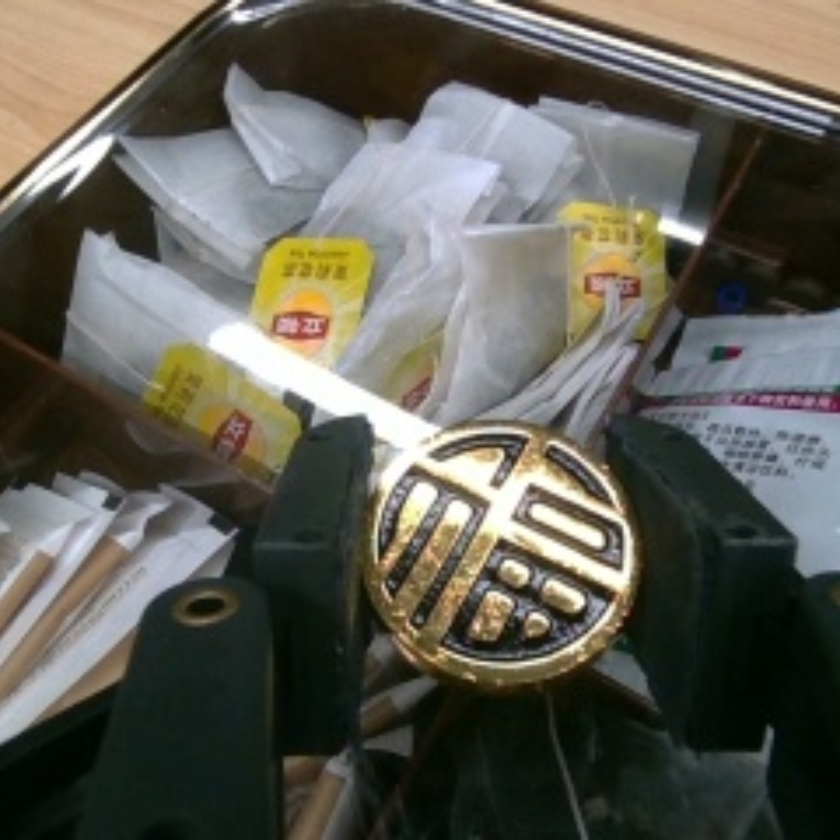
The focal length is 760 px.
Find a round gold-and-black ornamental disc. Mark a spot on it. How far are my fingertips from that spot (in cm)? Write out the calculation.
Where the fingertips would meet: at (482, 464), depth ≈ 11.2 cm
Round gold-and-black ornamental disc: at (498, 558), depth ≈ 8.4 cm
Ahead = object depth - fingertip depth = 8.4 - 11.2 = -2.8 cm
Right of the fingertips ≈ 0.0 cm
Down from the fingertips ≈ 0.9 cm
Distance = √(ahead² + right² + down²) = √((-2.8)² + 0.0² + 0.9²) = 2.9 cm
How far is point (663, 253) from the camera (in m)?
0.161
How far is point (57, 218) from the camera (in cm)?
16.1
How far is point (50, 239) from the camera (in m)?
0.160
